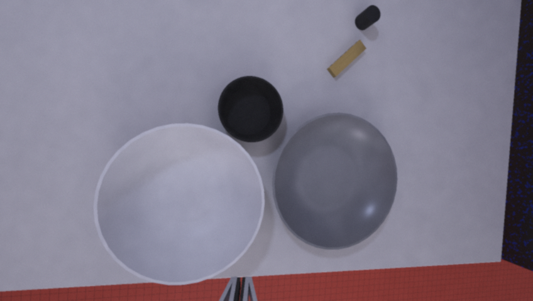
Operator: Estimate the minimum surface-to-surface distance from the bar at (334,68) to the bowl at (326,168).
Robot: 2.3 inches.
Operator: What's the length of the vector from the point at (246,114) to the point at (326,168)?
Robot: 5.3 inches.
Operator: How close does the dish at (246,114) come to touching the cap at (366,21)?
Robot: 6.4 inches.
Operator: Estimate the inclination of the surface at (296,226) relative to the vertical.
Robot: 42°.
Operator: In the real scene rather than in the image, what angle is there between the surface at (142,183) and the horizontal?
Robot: 38°.
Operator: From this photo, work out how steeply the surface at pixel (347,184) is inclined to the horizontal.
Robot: 0°.
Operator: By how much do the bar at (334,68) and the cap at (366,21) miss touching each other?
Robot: 0.7 inches.
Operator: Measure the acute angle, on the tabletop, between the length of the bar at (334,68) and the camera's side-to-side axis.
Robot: 42°.
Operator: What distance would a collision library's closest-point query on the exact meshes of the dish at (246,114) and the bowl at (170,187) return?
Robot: 0.6 inches.
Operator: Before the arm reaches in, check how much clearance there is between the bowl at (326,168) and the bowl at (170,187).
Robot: 0.9 inches.
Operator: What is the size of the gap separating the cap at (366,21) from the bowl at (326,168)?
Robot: 5.1 inches.
